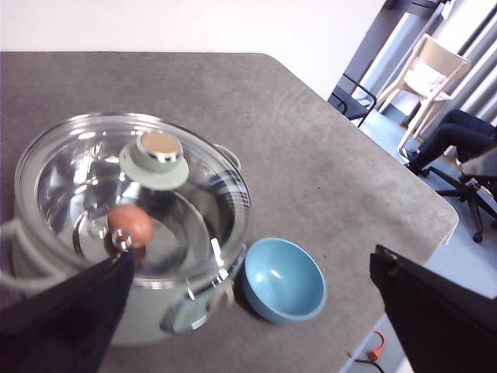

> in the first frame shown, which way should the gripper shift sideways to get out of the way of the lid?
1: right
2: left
1
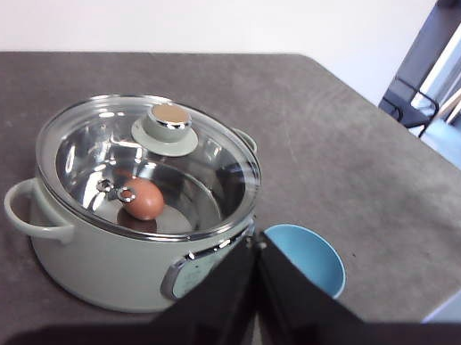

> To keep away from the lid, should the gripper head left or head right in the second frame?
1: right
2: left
1
